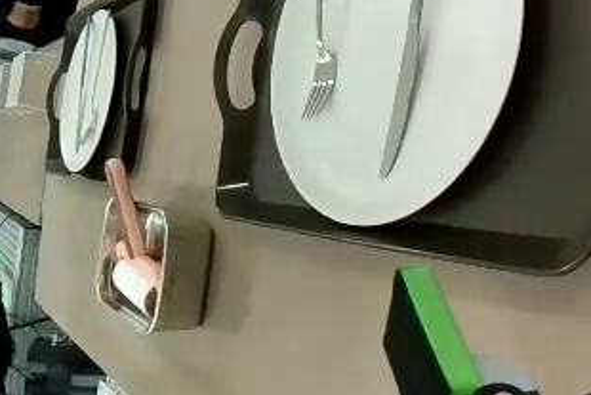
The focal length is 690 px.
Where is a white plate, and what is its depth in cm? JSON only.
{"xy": [98, 42], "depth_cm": 107.9}
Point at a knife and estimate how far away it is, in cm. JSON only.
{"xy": [410, 58], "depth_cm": 44.5}
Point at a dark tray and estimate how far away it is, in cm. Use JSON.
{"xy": [119, 138], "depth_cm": 95.1}
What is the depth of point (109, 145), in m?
0.99
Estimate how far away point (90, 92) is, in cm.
107.8
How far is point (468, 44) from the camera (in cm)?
40.6
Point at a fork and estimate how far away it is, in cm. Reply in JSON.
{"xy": [326, 63], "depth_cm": 53.4}
